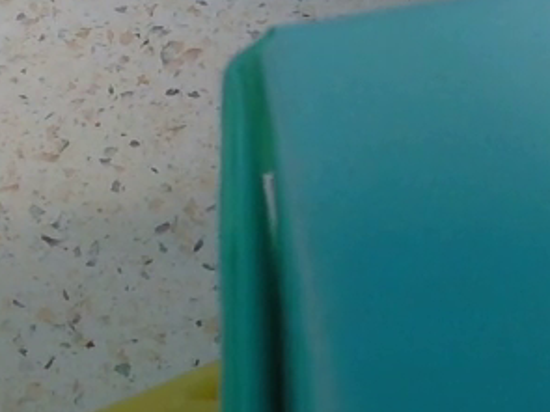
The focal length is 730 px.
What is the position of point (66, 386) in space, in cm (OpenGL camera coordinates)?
(-3.9, -3.3, -13.9)

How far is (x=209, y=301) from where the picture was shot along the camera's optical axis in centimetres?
14.2

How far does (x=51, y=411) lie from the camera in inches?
5.42

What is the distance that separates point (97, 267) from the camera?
14.6 cm

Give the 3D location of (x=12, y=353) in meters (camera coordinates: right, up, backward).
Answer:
(-0.050, -0.028, -0.142)

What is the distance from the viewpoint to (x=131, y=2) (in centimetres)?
16.6

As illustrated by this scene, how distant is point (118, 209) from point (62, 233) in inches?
0.48

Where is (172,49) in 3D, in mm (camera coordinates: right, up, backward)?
(-23, 35, -162)

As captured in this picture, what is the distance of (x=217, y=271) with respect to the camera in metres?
0.144

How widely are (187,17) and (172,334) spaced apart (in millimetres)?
71

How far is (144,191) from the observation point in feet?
0.494

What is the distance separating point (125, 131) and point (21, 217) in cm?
2.8

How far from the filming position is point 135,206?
0.150m

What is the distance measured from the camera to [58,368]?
0.460 ft

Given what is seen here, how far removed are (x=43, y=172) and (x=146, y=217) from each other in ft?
0.082

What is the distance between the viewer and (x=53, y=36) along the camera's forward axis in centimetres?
16.5
